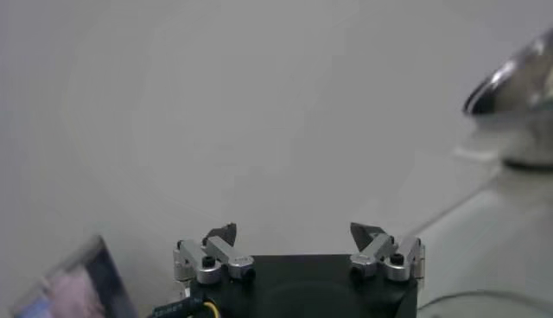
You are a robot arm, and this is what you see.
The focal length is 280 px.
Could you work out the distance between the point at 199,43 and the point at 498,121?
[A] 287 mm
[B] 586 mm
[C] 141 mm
B
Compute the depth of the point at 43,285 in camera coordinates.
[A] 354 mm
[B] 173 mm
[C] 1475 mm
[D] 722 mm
D
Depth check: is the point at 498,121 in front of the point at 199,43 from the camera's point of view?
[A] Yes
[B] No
A
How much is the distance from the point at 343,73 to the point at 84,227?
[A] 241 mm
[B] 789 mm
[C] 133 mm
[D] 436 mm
B
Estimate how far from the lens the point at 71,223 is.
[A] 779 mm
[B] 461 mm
A
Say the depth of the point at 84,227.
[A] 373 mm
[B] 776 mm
B
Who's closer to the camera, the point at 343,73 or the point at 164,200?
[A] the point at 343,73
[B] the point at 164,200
A
